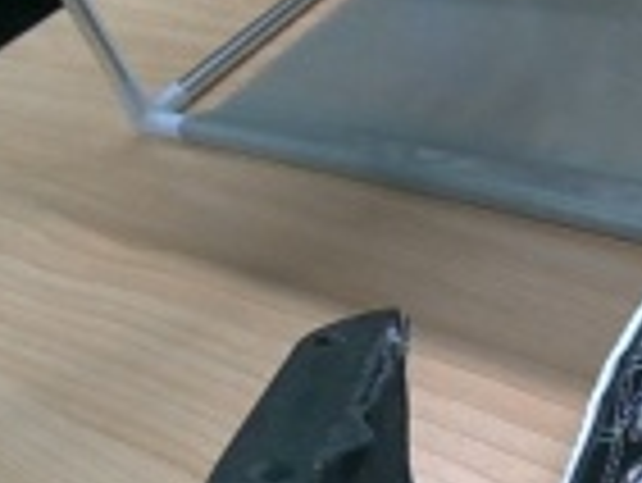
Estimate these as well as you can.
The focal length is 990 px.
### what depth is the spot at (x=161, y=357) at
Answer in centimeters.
About 35.3cm

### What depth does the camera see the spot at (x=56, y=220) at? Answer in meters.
About 0.451m

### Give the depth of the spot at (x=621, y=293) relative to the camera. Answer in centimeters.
About 28.5cm

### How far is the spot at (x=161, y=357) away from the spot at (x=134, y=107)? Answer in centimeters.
About 16.1cm

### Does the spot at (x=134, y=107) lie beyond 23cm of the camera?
Yes

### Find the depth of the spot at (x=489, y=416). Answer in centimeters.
About 27.1cm

